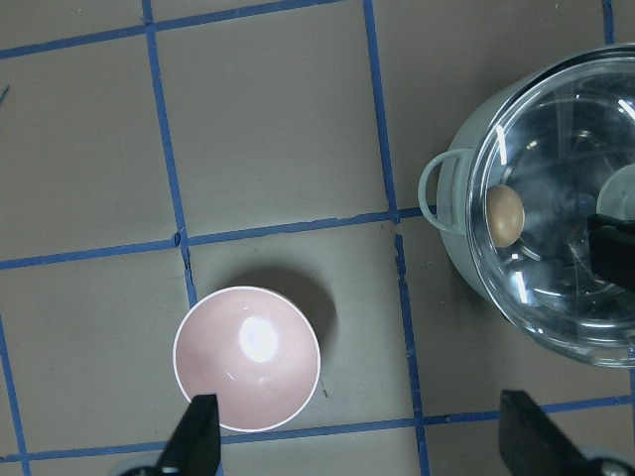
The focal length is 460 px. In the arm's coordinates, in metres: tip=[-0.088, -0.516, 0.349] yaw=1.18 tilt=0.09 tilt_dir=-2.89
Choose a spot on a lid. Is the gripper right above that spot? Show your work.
Lid: pixel (559, 144)
Going straight down, the gripper lands at: (351, 278)
Error right in the image ≈ 0.206 m
Error up in the image ≈ 0.136 m
Image right, in the arm's axes = (cos(yaw), sin(yaw)) = (cos(1.18), sin(1.18)) = (0.381, 0.925)
Image up, in the arm's axes = (-sin(yaw), cos(yaw)) = (-0.925, 0.381)
Move = error right × image right + error up × image up = 0.206 × (0.381, 0.925) + 0.136 × (-0.925, 0.381) = (-0.047, 0.242) m
New position = tip + move = (-0.088, -0.516) + (-0.047, 0.242) = (-0.135, -0.274) m
Length of the move = √((-0.047)² + 0.242²) = 0.247 m
Lined up (within 0.02 m)? 0.247 ≥ 0.02, so no
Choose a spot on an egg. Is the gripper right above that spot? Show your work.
Egg: pixel (506, 212)
Going straight down, the gripper lands at: (351, 278)
Error right in the image ≈ 0.143 m
Error up in the image ≈ 0.069 m
Image right, in the arm's axes = (cos(yaw), sin(yaw)) = (cos(1.18), sin(1.18)) = (0.381, 0.925)
Image up, in the arm's axes = (-sin(yaw), cos(yaw)) = (-0.925, 0.381)
Move = error right × image right + error up × image up = 0.143 × (0.381, 0.925) + 0.069 × (-0.925, 0.381) = (-0.009, 0.159) m
New position = tip + move = (-0.088, -0.516) + (-0.009, 0.159) = (-0.097, -0.357) m
Length of the move = √((-0.009)² + 0.159²) = 0.159 m
Lined up (within 0.02 m)? 0.159 ≥ 0.02, so no
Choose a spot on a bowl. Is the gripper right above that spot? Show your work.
Bowl: pixel (245, 349)
Going straight down, the gripper lands at: (351, 278)
Error right in the image ≈ -0.122 m
Error up in the image ≈ -0.079 m
Image right, in the arm's axes = (cos(yaw), sin(yaw)) = (cos(1.18), sin(1.18)) = (0.381, 0.925)
Image up, in the arm's axes = (-sin(yaw), cos(yaw)) = (-0.925, 0.381)
Move = error right × image right + error up × image up = -0.122 × (0.381, 0.925) + (-0.079) × (-0.925, 0.381) = (0.027, -0.143) m
New position = tip + move = (-0.088, -0.516) + (0.027, -0.143) = (-0.061, -0.659) m
Length of the move = √(0.027² + (-0.143)²) = 0.146 m
Lined up (within 0.02 m)? 0.146 ≥ 0.02, so no
